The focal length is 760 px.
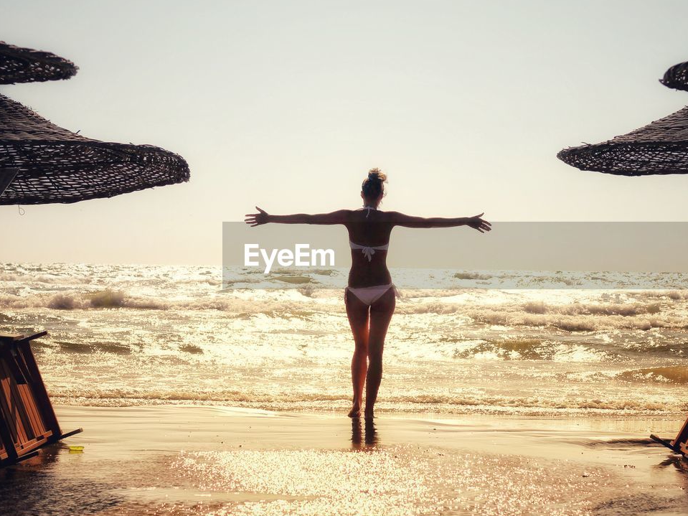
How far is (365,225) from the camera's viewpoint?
20.9 feet

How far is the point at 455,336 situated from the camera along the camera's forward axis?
18298mm

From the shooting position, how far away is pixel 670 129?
5517mm

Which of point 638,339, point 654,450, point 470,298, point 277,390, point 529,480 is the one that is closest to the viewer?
point 529,480

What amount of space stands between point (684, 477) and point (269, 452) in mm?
2748

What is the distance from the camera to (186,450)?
5.45m

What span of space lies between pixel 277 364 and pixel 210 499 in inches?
376

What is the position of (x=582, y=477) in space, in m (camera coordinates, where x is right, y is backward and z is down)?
(1.51, -4.76, 1.39)

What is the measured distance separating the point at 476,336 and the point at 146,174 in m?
13.6

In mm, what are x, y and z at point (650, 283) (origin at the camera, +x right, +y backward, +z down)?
(21960, -53862, 1854)

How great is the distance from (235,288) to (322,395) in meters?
33.2

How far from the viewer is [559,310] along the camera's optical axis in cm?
3027

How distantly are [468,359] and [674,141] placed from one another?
413 inches

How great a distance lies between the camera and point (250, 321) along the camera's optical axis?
21.8 metres

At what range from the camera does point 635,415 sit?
26.3 feet

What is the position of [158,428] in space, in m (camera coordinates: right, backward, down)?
(-1.56, -6.43, 1.44)

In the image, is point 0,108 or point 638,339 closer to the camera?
point 0,108

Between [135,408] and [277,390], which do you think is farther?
[277,390]

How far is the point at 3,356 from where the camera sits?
530 cm

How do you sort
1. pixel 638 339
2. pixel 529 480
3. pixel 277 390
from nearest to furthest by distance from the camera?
pixel 529 480, pixel 277 390, pixel 638 339

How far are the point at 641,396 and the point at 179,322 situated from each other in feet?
47.9

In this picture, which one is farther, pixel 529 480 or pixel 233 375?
pixel 233 375

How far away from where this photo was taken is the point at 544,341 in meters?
17.3
